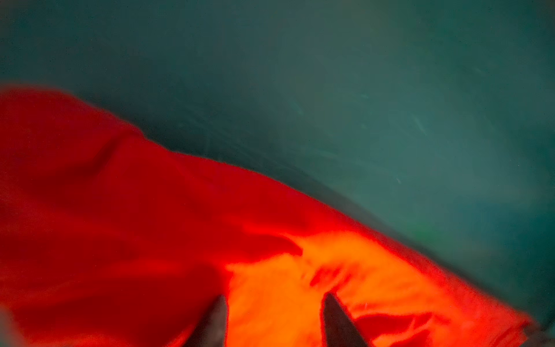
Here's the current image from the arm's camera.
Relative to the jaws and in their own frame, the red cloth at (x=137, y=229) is 5.6 centimetres left, 3.4 centimetres up and 0.2 centimetres forward.
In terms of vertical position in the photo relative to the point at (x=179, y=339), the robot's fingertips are further up.
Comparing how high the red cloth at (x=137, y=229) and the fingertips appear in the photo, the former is higher.
